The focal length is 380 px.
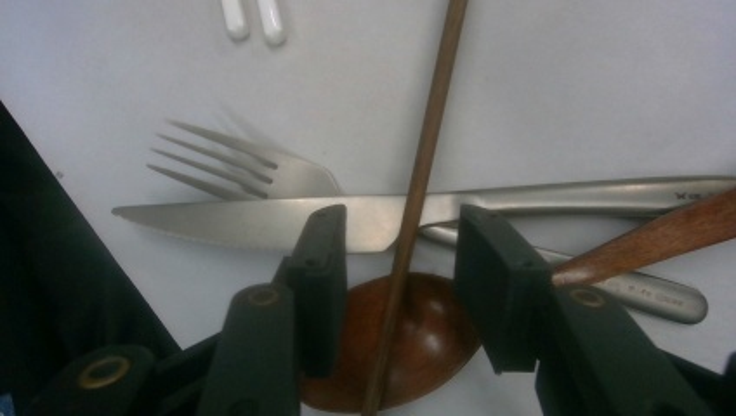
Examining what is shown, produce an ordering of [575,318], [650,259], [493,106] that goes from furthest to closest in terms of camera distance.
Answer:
[493,106] > [650,259] > [575,318]

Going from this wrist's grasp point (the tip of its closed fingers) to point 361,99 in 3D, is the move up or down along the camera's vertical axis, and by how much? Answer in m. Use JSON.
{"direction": "up", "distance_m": 0.048}

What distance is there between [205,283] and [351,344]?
0.06 metres

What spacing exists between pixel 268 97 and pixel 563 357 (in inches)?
5.17

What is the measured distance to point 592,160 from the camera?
137 millimetres

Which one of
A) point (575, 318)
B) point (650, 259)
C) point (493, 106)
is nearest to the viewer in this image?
point (575, 318)

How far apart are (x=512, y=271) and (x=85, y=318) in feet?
0.70

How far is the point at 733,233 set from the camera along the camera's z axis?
0.12 m

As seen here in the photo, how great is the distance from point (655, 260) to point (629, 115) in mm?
54

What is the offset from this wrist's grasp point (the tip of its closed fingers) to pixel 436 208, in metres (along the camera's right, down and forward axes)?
(0.015, -0.006, 0.018)

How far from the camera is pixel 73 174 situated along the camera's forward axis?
15.1cm

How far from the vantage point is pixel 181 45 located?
15.2 centimetres

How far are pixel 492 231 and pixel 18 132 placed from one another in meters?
0.24

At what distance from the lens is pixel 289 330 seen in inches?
2.39

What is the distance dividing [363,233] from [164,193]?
0.08 meters

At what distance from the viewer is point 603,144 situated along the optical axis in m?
0.14

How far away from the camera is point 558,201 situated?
13.1 cm

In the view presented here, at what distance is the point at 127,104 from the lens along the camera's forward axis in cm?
15.2

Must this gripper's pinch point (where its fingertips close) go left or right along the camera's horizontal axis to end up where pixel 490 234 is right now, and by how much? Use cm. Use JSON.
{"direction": "right", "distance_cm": 1.8}

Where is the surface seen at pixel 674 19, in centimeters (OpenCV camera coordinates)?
(11.4, -7.0, 13.9)

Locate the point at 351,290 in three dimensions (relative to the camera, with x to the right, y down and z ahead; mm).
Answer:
(-5, 28, 128)

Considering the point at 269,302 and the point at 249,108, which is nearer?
the point at 269,302

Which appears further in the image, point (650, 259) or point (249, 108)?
point (249, 108)

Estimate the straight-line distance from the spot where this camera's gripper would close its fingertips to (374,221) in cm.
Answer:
2.0

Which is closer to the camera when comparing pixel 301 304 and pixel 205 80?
pixel 301 304

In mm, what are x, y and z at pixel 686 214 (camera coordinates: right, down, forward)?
(102, 2, 120)

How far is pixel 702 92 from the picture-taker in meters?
0.14
